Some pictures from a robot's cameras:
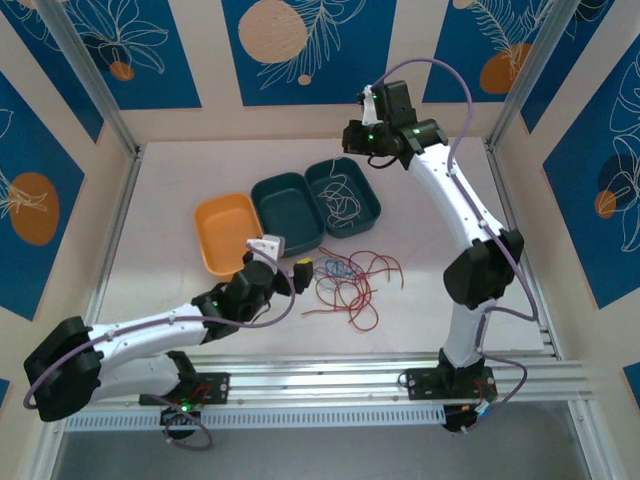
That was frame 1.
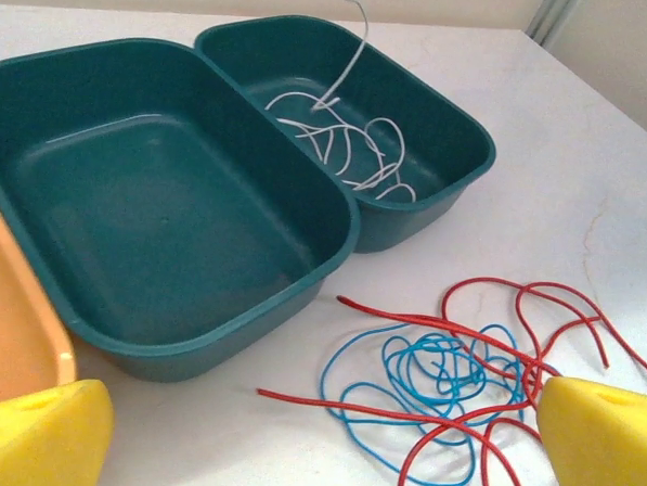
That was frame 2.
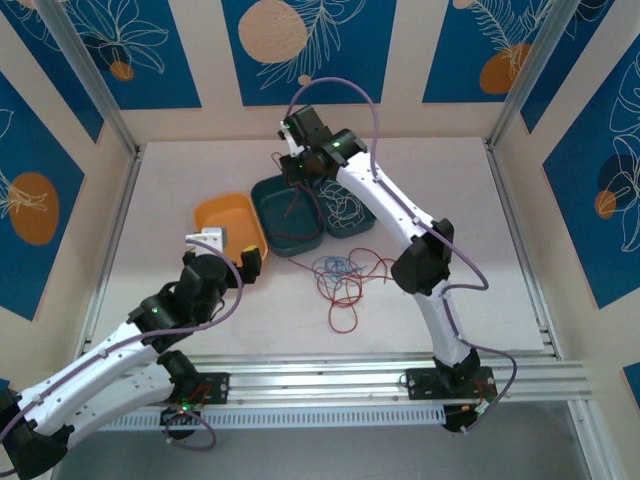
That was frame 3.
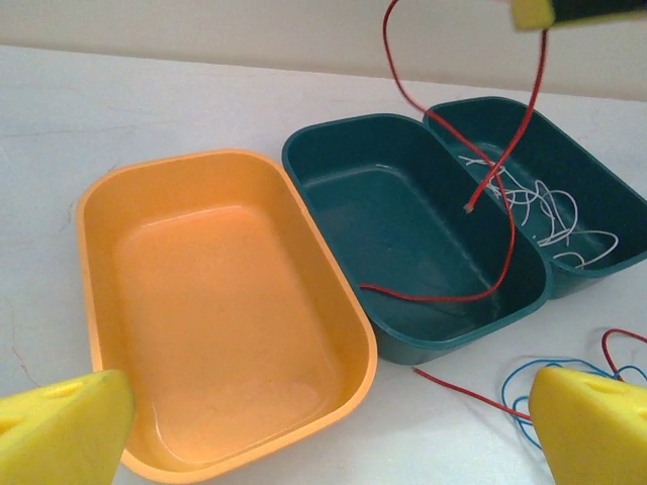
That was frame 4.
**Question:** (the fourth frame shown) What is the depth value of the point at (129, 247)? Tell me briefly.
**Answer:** Roughly 33.9 cm from the viewpoint.

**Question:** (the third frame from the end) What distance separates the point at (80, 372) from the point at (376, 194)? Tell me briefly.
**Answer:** Best guess: 24.7 cm.

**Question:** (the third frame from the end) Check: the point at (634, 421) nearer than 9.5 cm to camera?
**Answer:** yes

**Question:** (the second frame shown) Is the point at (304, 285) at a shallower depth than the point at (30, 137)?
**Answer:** yes

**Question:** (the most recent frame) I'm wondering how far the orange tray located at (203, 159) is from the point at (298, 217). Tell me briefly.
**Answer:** Close to 10.0 cm.

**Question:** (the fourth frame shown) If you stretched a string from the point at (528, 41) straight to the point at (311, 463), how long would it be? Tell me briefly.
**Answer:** Roughly 63.1 cm in a straight line.

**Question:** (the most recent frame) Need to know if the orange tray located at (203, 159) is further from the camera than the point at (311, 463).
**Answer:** yes

